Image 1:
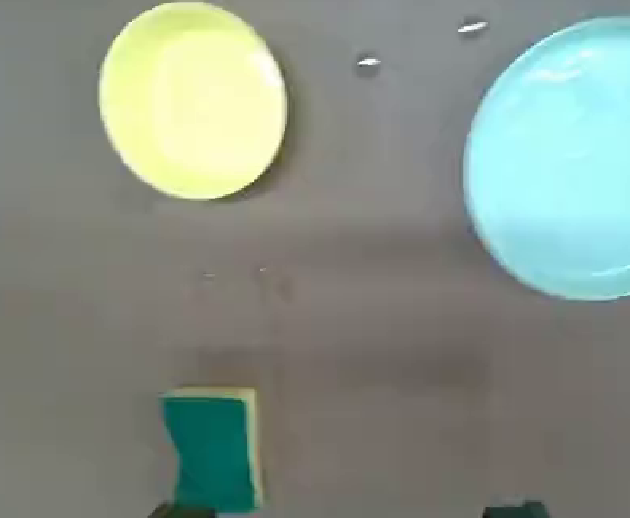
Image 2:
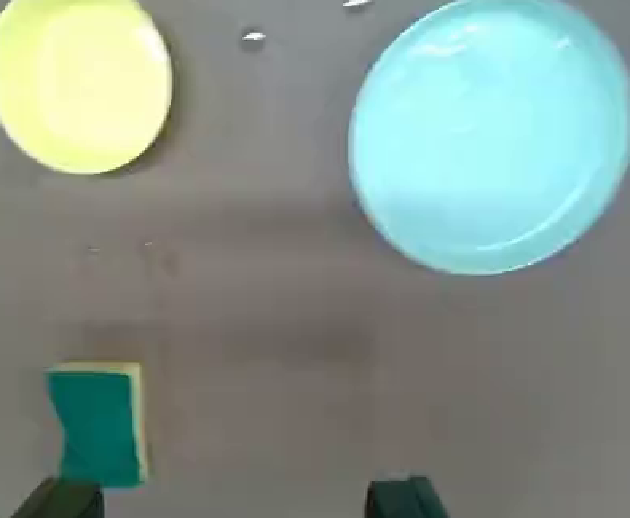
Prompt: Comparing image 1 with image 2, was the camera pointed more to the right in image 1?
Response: no

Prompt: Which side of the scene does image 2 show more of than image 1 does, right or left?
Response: right

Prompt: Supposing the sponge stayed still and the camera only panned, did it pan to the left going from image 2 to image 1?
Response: yes

